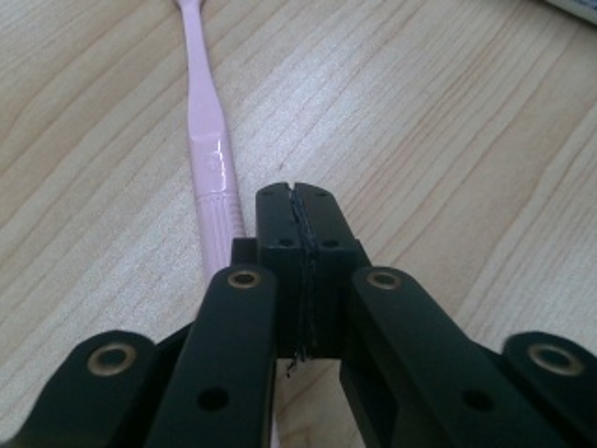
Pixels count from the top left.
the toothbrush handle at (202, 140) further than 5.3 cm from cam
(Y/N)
Y
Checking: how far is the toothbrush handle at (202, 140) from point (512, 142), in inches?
4.0 in
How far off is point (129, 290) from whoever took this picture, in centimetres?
11.1 cm
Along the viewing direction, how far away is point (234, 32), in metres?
0.138 m
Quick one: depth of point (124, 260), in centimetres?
11.3 cm
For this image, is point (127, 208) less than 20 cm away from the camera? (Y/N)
Y
